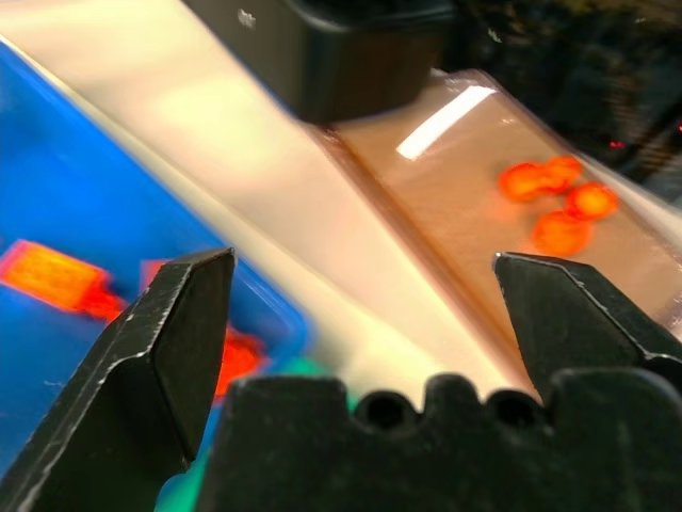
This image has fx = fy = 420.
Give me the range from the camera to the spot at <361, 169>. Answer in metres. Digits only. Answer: 0.408
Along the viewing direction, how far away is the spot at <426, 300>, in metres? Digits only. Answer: 0.342
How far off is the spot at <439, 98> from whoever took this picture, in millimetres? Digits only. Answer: 503
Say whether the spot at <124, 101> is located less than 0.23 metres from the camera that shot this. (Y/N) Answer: N
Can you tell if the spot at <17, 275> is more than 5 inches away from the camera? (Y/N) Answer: Y
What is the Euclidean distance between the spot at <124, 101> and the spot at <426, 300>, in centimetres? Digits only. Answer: 33.3
